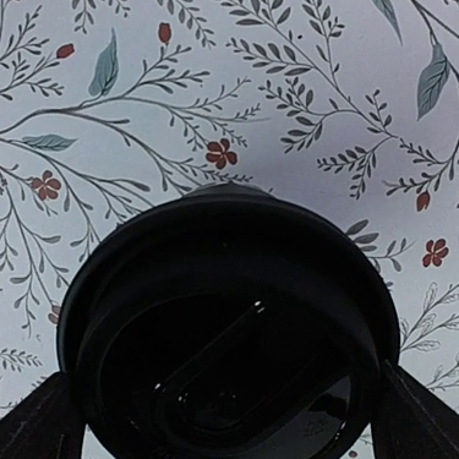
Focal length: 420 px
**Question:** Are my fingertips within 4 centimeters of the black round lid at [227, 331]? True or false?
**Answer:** true

